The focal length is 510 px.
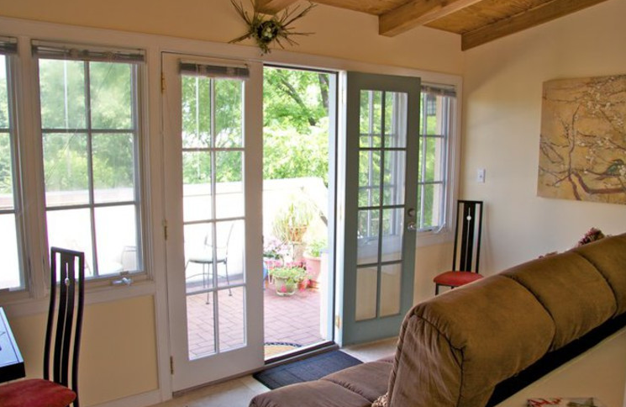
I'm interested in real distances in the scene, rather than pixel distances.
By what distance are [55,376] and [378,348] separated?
230 cm

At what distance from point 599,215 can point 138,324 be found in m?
3.18

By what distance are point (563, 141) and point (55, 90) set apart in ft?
11.1

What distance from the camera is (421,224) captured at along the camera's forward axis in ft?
14.2

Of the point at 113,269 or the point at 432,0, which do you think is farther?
the point at 432,0

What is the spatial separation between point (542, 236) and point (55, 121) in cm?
348

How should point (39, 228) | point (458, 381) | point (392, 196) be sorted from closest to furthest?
point (458, 381)
point (39, 228)
point (392, 196)

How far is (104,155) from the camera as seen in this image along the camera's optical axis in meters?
2.73

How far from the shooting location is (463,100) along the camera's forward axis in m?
4.45

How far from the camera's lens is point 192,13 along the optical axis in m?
2.88

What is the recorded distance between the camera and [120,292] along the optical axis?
2.80m

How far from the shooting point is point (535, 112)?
3951mm

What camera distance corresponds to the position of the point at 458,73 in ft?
14.4

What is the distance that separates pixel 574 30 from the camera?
3.68 m

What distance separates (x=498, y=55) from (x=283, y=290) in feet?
9.99

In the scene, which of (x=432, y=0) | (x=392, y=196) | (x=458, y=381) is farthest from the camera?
(x=392, y=196)

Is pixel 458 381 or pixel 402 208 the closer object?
pixel 458 381

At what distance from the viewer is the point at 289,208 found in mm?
5753

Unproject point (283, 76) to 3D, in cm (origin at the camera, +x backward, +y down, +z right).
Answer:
(-720, -181, -42)

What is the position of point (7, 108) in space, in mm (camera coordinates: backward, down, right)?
(-2429, -461, -1477)

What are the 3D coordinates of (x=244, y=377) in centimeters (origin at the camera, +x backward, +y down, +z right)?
(-334, 115, -46)

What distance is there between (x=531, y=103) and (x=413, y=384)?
318 cm
